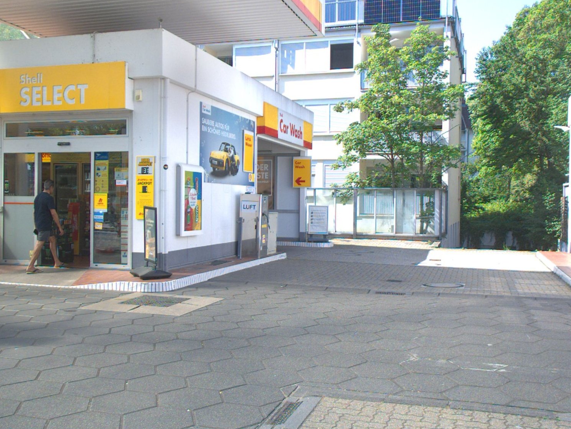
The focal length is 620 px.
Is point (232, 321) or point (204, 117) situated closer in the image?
point (232, 321)

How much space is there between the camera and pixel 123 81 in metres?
11.2

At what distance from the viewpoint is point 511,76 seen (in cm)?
3713

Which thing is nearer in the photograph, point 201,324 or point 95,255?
point 201,324

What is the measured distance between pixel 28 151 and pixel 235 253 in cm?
511

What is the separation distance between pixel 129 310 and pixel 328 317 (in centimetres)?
273

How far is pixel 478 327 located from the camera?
24.0 feet

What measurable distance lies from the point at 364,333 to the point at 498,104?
3279cm

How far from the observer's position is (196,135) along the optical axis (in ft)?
41.9

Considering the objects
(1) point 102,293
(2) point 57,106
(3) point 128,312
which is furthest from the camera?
(2) point 57,106

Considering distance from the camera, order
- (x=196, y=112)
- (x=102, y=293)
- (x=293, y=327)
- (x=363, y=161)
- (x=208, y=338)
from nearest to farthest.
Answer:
(x=208, y=338), (x=293, y=327), (x=102, y=293), (x=196, y=112), (x=363, y=161)

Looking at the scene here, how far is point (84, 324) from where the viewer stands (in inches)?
294

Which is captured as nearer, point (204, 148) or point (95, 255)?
point (95, 255)

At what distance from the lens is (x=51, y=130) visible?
48.6ft

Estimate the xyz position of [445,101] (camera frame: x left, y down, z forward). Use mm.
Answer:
(-6248, -4220, 24046)

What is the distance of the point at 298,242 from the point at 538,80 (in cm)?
2134

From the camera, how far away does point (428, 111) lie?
23.7m

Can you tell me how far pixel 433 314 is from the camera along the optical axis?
815 centimetres

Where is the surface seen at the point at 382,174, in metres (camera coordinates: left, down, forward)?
(-4.67, -1.83, 29.51)

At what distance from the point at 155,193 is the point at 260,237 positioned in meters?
4.00

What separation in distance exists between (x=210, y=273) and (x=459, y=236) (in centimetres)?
2831

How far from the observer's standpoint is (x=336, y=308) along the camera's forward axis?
28.0ft

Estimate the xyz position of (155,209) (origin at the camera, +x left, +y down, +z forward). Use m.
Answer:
(2.33, -0.09, 11.10)
